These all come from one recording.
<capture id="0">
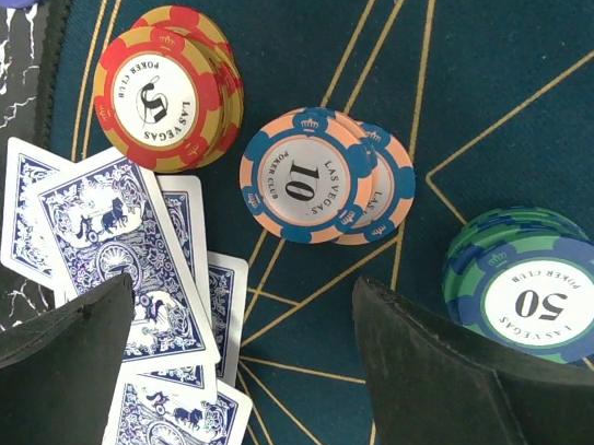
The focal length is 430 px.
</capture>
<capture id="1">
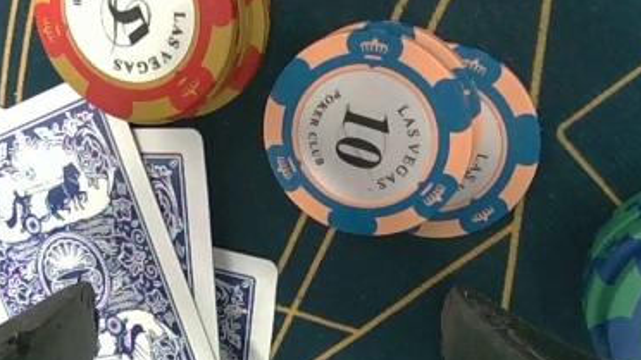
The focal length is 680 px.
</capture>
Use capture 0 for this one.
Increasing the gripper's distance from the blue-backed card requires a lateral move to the right.
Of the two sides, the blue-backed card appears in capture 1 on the left.
